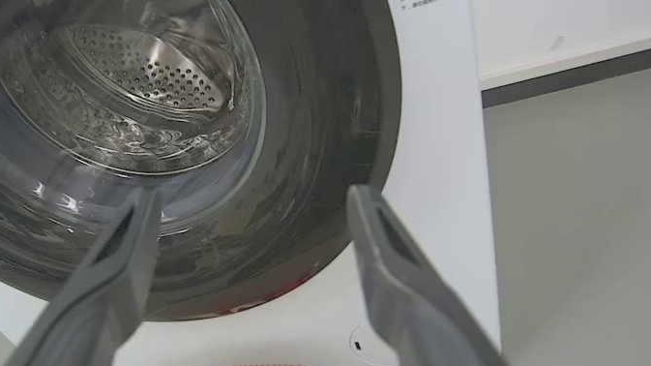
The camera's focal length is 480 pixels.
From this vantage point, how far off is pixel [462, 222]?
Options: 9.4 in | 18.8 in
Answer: 18.8 in
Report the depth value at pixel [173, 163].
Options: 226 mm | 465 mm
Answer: 465 mm
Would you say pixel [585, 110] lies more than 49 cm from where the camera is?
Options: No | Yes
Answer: Yes
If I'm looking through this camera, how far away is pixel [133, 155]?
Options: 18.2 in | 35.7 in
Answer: 18.2 in
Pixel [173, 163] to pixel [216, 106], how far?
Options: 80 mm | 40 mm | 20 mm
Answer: 80 mm
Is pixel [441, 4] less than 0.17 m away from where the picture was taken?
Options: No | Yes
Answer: No
